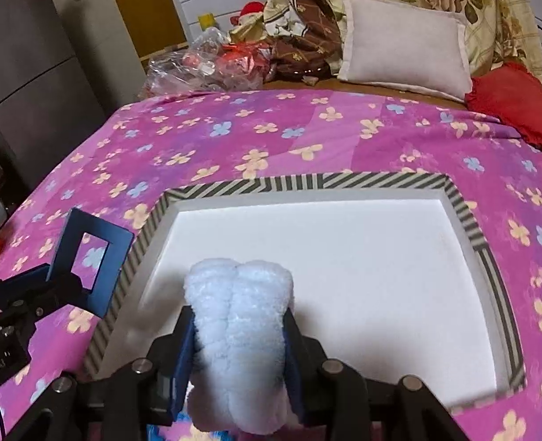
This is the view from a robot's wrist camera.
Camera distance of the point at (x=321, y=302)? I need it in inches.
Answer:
around 8 in
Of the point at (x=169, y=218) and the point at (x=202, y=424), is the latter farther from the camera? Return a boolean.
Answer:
false
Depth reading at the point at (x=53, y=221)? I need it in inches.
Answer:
around 15 in
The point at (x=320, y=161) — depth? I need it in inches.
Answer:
around 13 in
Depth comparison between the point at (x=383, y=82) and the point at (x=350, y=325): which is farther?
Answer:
the point at (x=383, y=82)
